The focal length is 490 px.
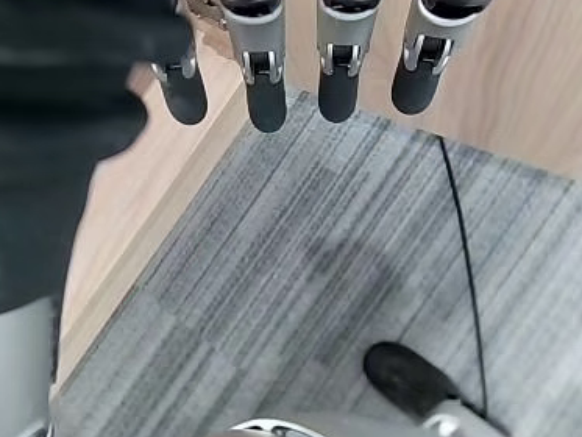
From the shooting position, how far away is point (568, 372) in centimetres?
51.7

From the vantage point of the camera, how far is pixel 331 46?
0.139 m

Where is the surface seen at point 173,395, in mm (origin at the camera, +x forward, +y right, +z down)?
(574, -141, 212)

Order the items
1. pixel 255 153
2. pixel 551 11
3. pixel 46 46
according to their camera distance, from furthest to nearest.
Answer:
pixel 255 153, pixel 551 11, pixel 46 46

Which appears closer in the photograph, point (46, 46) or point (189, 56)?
point (46, 46)

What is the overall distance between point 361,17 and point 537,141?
1.317ft

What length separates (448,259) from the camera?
0.556 m

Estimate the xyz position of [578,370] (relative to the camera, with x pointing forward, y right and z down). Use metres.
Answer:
(0.516, 0.284, 0.152)

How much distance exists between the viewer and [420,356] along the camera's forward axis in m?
0.539

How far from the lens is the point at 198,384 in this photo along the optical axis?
0.572 meters

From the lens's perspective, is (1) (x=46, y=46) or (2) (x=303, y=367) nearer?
(1) (x=46, y=46)

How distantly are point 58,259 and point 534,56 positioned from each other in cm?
37.5

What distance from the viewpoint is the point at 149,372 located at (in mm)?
585

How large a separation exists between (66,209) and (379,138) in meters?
0.560

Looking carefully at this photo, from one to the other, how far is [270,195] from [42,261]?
547 mm

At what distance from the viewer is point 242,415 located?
0.557m

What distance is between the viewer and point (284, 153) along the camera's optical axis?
613mm

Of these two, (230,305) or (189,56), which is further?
(230,305)

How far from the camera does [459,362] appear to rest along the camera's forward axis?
0.533m

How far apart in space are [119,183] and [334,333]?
0.310 metres

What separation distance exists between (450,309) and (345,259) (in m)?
0.122

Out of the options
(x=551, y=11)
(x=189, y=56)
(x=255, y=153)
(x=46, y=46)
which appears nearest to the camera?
(x=46, y=46)

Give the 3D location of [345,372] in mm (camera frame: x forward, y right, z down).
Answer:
(549, 59, 171)
